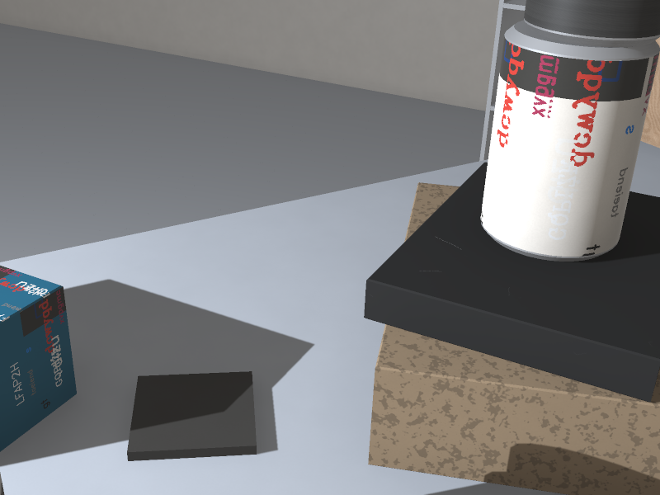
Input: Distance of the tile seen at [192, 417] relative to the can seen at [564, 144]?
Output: 228mm
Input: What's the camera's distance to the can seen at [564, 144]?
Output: 395mm
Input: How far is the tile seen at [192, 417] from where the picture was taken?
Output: 422mm
